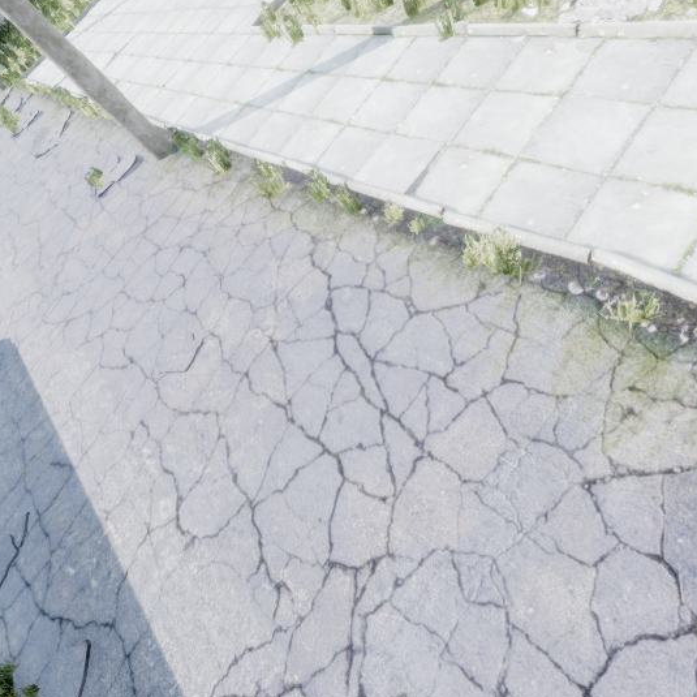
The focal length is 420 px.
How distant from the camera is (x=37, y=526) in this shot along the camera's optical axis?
5.89 m

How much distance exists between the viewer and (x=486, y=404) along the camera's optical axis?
387 centimetres

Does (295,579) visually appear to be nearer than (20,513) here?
Yes

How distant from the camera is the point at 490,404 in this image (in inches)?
152

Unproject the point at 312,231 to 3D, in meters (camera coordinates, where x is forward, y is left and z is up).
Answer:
(5.87, 0.52, 1.68)

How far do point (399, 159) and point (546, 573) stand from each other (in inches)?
196

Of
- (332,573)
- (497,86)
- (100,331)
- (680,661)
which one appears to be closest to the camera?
(680,661)

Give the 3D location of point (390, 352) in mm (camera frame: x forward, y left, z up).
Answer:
(4540, -458, -31)

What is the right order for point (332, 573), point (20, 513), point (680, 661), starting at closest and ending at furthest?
point (680, 661) → point (332, 573) → point (20, 513)

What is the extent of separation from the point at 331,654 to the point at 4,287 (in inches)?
419

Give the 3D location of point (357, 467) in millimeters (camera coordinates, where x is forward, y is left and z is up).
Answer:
(4193, -94, -1162)

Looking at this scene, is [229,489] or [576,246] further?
[229,489]

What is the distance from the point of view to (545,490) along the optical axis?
341 centimetres

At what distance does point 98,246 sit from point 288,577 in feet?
25.1

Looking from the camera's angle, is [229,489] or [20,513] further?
[20,513]

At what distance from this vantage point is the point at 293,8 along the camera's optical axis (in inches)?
345

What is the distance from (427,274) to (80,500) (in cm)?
543

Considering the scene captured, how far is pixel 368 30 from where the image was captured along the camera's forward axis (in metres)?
7.25

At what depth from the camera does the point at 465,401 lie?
397 cm

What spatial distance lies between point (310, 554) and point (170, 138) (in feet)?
29.9

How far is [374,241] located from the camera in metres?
5.28

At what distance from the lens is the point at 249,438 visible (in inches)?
193

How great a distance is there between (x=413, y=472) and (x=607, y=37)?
5.72 metres
